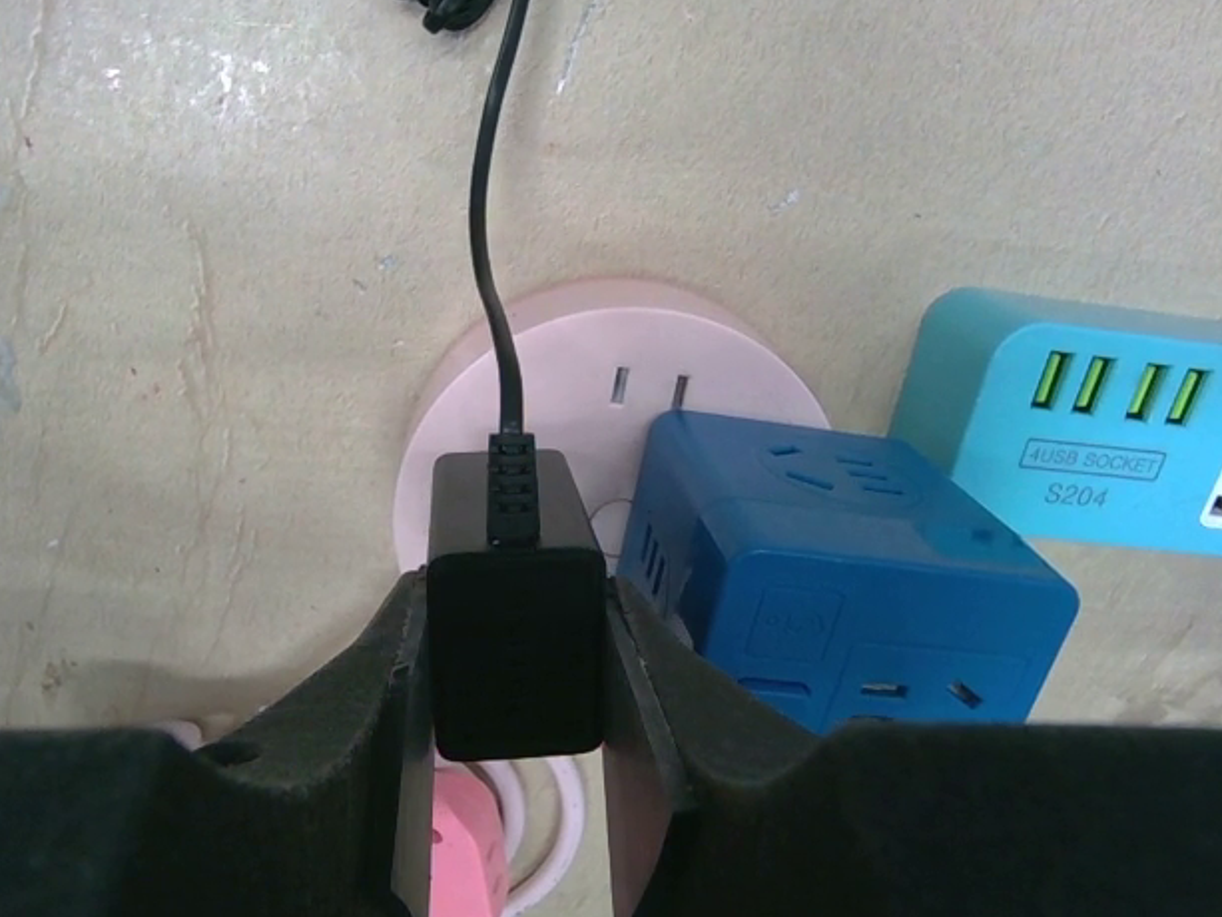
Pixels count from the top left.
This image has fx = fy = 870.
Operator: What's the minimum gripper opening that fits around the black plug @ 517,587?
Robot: For the black plug @ 517,587, the width is 1.0in.
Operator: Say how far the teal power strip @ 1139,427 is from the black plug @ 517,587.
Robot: Measured in 3D, the distance from the teal power strip @ 1139,427 to the black plug @ 517,587 is 5.8in.
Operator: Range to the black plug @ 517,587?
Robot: The camera sees the black plug @ 517,587 at a depth of 4.9in.
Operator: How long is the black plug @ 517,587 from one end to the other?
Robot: At its longest, the black plug @ 517,587 measures roughly 2.0in.
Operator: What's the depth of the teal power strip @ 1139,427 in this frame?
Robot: The camera sees the teal power strip @ 1139,427 at a depth of 7.3in.
